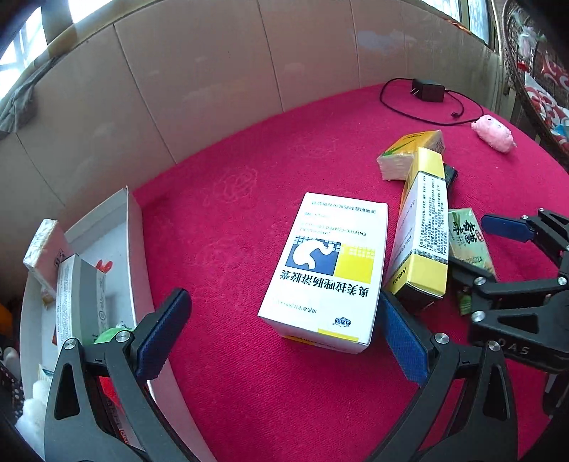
The depth of point column 317, row 123 is 28.8 cm.
The depth of point column 221, row 369 is 12.2 cm.
The depth of point column 142, row 221 is 22.8 cm.
The depth of point column 416, row 144 is 15.9 cm.
